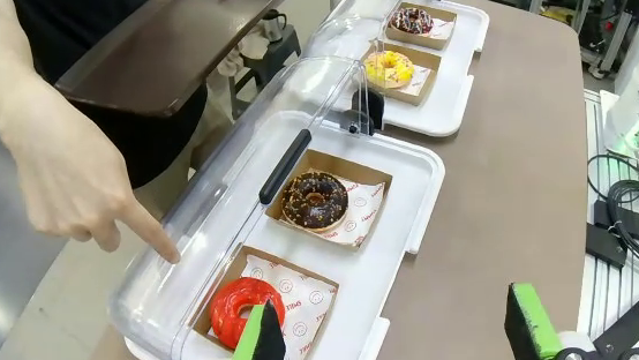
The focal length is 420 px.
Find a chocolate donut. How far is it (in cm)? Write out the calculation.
Location: (314, 199)
Edge pixels: (283, 201), (347, 201)
Size in pixels = 347 - 283 = 64 px
Actual size ≈ 8.9 cm
Distance = focal length * actual size / size in pixels = 420 * 8.9 / 64 = 58.4 cm
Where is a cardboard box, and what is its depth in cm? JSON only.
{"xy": [411, 39], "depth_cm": 83.4}
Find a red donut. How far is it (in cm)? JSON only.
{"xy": [247, 291], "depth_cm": 48.7}
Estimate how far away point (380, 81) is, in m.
0.735
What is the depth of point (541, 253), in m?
0.561
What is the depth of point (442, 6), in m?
0.915
